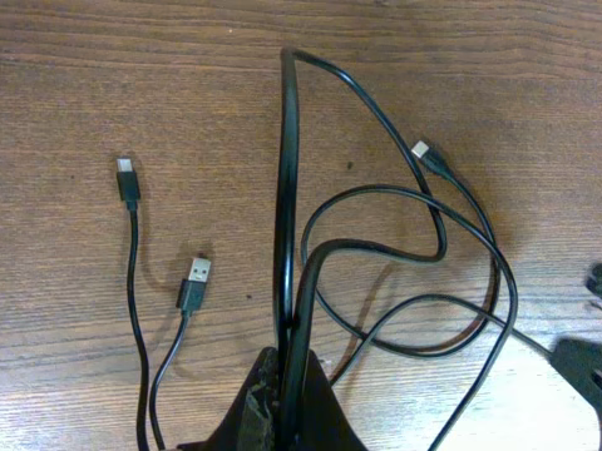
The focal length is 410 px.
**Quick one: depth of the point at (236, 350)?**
0.238 m

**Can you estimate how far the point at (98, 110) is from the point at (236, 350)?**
0.154 m

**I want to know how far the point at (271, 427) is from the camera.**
0.060 m

